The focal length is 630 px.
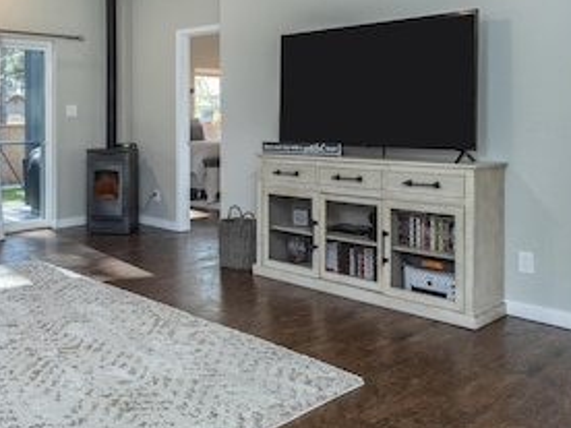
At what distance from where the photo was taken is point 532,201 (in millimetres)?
3807

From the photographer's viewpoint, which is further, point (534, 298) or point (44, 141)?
point (44, 141)

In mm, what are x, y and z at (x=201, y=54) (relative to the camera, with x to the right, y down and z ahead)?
(-1378, -2608, 10093)

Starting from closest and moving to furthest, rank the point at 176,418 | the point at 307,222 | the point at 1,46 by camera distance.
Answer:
the point at 176,418 → the point at 307,222 → the point at 1,46

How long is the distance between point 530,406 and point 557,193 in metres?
1.37

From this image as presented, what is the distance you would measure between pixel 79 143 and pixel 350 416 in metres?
4.67

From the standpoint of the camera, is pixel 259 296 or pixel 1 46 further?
pixel 1 46

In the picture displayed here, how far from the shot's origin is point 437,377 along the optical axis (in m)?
2.99

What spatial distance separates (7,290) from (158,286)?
0.97 m

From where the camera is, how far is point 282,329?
3.45m

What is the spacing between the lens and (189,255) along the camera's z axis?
16.9 ft

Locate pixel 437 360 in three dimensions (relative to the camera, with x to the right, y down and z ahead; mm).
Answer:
(655, 649, 3186)

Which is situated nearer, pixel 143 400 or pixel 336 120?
pixel 143 400

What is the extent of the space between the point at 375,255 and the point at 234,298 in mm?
891

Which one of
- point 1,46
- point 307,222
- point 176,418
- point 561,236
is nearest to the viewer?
point 176,418

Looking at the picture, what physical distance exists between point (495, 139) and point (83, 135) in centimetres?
409

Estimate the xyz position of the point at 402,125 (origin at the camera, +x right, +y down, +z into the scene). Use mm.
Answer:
(667, -543, 3935)

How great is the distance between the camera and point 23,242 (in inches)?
212

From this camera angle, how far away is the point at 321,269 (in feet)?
14.0

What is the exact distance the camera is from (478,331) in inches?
144

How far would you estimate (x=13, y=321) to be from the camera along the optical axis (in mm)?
3242

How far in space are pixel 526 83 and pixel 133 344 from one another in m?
2.52

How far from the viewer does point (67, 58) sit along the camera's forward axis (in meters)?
6.03
